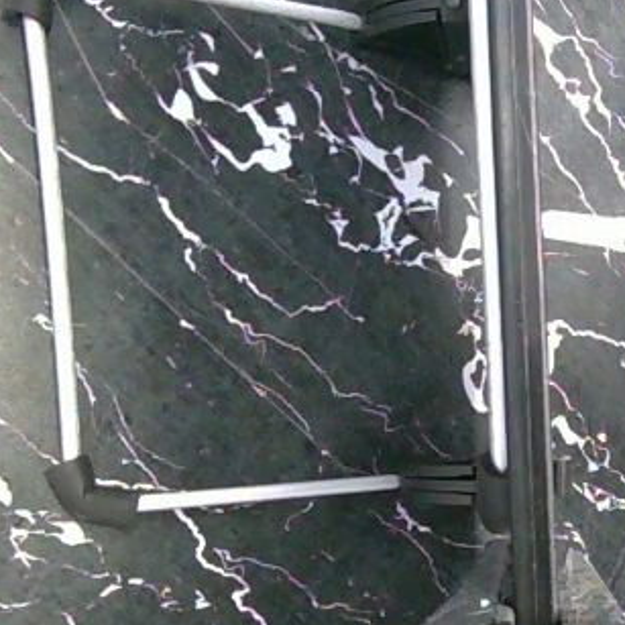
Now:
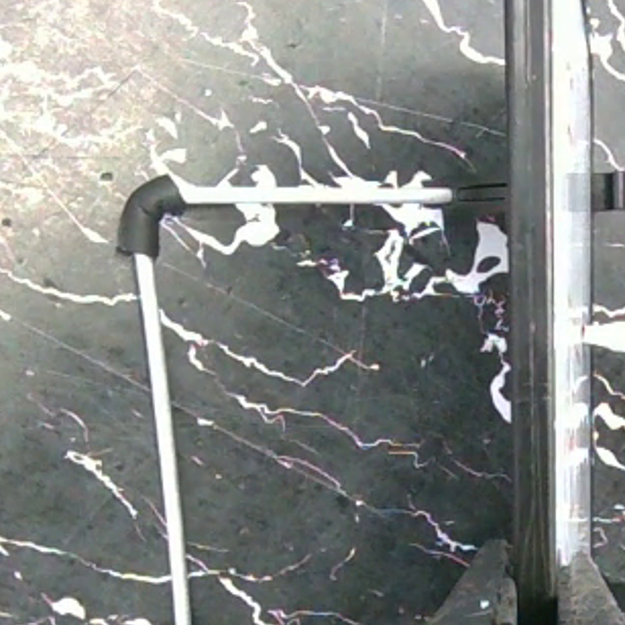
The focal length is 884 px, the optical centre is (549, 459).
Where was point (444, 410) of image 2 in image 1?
[419, 380]
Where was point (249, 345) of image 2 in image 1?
[245, 262]
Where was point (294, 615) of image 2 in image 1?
[239, 561]
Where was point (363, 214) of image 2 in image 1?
[369, 175]
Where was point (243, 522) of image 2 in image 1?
[205, 441]
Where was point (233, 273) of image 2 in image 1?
[242, 189]
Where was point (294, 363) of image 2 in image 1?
[284, 292]
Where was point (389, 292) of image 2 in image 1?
[383, 252]
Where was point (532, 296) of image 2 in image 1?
moved
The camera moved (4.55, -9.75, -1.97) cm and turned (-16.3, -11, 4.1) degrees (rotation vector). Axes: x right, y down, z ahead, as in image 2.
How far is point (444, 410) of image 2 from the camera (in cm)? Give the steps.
Match in image 1: (419, 380)
Lens distortion: small
Without the rotation = (419, 380) rotated by (16.3, 11, -4.1) degrees = (573, 118)
Shift in y = 118 - 410 = -292 px
Pixels from centre = 118 - 459 = -341 px
Depth = (focal length · move down - pixels from centre · move ahead) / shift = (884 · (-9.75) - (-341) · (-1.97)) / (-292) = (-8619 - 671.77) / (-292) = -9290.77 / (-292) = 31.8 cm
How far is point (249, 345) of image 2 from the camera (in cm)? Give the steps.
Match in image 1: (245, 262)
Lens distortion: small
Without the rotation = (245, 262) rotated by (16.3, 11, -4.1) degrees = (381, 8)
Shift in y = 8 - 345 = -337 px
Pixels from centre = 8 - 459 = -451 px
Depth = (focal length · move down - pixels from centre · move ahead) / shift = (884 · (-9.75) - (-451) · (-1.97)) / (-337) = (-8619 - 888.47) / (-337) = -9507.47 / (-337) = 28.2 cm
